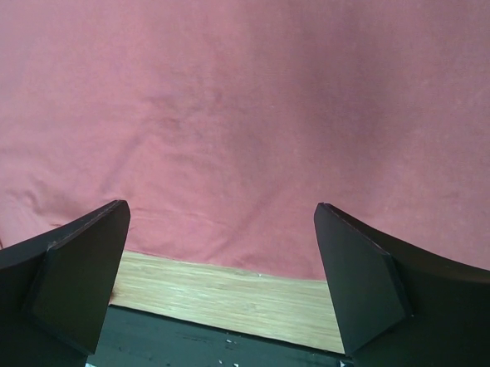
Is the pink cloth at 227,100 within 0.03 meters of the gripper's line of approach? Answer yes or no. Yes
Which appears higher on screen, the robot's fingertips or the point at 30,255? The robot's fingertips
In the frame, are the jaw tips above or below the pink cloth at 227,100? Below
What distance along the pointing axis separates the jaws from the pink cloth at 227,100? Around 0.096 meters
